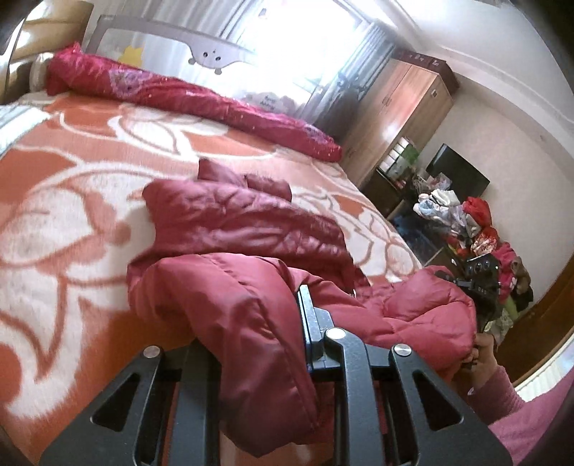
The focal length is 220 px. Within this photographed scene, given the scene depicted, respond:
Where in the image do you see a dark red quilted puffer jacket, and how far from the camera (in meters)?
(244, 229), 0.325 meters

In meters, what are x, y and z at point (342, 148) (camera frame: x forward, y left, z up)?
(2.297, -0.755, 0.978)

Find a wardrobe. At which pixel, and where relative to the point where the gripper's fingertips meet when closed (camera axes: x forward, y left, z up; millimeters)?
(402, 118), offset (1531, -1216, 1156)

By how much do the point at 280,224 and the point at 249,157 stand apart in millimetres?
486

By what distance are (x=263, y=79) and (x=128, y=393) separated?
1.68 m

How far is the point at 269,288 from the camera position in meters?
0.10

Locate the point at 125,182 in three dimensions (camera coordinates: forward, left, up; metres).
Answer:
(0.385, 0.324, 0.113)

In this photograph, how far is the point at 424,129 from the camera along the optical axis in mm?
1710

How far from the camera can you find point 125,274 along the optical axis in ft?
0.82

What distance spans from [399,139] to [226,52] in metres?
1.70

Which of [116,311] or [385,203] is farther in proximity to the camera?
[385,203]

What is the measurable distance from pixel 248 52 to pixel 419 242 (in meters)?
1.96

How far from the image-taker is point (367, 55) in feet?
5.37

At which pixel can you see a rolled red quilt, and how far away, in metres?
(186, 93), 0.784 metres

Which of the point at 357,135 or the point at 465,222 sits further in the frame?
the point at 357,135

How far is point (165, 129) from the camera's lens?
63.3 cm

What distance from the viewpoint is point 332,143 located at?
1.28 m

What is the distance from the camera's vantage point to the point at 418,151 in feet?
5.94

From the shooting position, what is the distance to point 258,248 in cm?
31.7
